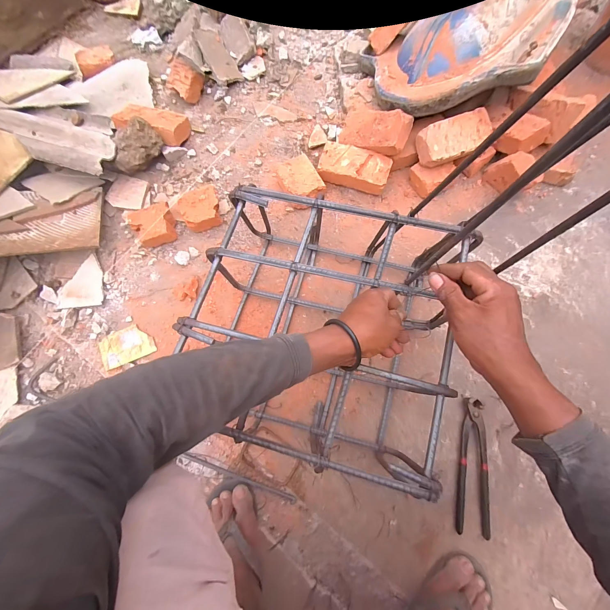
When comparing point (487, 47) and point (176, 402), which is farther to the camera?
point (487, 47)

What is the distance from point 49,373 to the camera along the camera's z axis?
55.6cm

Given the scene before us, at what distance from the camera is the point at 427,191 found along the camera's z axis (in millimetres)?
621

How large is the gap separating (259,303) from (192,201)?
0.265 m

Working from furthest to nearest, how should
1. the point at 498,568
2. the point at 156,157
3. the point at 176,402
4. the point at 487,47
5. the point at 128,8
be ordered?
the point at 128,8
the point at 156,157
the point at 487,47
the point at 498,568
the point at 176,402

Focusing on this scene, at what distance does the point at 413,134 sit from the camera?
0.617 meters

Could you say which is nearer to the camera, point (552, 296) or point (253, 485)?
point (253, 485)

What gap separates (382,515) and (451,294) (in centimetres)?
42.8

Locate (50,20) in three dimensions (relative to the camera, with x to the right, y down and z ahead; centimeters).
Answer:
(-68.3, -76.3, 75.0)

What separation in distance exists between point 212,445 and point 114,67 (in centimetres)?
94.1

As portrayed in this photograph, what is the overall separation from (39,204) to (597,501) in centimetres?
95.1

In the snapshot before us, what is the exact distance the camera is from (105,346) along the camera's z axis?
1.892 feet

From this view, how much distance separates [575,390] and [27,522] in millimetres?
773

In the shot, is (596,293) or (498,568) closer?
(498,568)

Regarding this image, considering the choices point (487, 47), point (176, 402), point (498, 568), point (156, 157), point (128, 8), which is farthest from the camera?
point (128, 8)

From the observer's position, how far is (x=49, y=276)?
24.44 inches

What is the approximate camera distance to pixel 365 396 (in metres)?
0.550

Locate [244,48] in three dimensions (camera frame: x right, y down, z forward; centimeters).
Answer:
(-15.6, -66.5, 72.3)

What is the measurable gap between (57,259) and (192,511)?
673mm

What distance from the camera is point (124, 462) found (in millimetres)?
199

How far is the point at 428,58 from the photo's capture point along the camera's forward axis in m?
0.557

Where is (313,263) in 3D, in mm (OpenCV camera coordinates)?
(18, -91, 618)

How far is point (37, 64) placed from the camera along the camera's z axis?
28.64 inches
